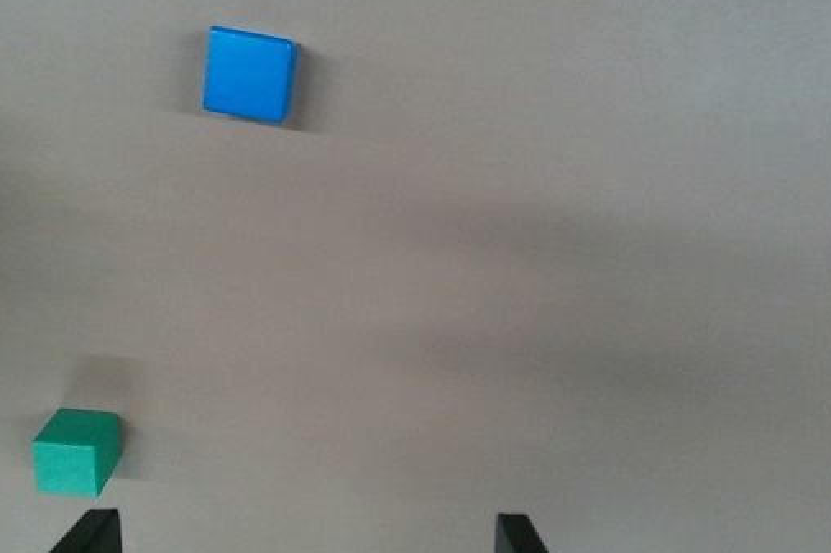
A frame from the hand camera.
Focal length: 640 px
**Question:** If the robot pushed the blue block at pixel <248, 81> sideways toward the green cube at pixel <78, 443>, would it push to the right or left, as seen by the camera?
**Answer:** left

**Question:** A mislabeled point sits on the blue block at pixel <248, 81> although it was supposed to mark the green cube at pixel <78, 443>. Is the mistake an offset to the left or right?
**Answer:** right

